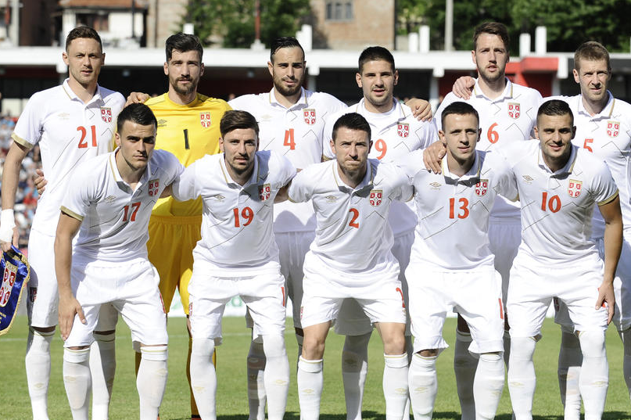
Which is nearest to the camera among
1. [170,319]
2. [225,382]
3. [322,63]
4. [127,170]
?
[127,170]

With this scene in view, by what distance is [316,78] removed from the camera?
68047 millimetres

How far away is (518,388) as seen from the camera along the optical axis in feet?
45.1

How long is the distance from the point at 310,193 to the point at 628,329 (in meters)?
2.80

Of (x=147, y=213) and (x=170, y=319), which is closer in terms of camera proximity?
(x=147, y=213)

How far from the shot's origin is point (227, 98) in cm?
7106

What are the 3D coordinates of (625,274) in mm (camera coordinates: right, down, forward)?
(2380, 492, 14625)

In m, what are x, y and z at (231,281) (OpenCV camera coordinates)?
(-0.62, 0.53, 14.05)

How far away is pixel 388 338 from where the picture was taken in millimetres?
13923

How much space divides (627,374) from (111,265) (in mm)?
4118

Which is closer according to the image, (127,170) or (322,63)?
(127,170)

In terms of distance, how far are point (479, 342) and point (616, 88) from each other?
55.2 meters

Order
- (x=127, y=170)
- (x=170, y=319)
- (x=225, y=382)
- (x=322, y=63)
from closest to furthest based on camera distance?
(x=127, y=170) → (x=225, y=382) → (x=170, y=319) → (x=322, y=63)

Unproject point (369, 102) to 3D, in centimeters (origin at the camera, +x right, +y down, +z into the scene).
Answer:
(43, -86, 1531)

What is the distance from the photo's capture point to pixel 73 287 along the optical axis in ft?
45.2

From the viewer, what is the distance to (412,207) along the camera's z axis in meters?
15.8

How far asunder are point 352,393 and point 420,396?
103 centimetres

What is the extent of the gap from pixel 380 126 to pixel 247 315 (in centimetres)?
185

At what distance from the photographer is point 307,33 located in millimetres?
67793

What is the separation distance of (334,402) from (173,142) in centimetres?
578

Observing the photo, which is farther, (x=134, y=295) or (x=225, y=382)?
(x=225, y=382)

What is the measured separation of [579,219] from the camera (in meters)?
13.8

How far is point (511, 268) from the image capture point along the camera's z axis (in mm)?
14441
